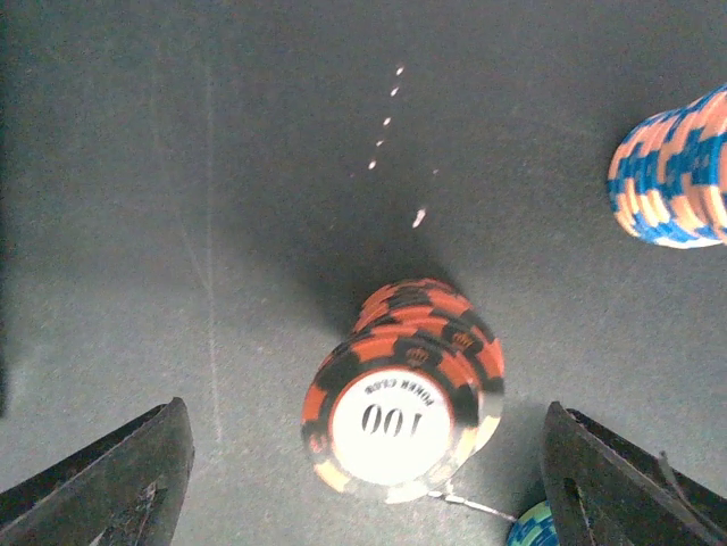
the surface at (692, 200) or the surface at (132, 400) in front	The surface at (692, 200)
proximity winner the surface at (369, 510) vs the surface at (135, 178)	The surface at (135, 178)
measured depth of the surface at (31, 23)	0.116 m
the surface at (440, 184) camera range	0.131 m
the surface at (156, 377) z distance from camera	0.134 m
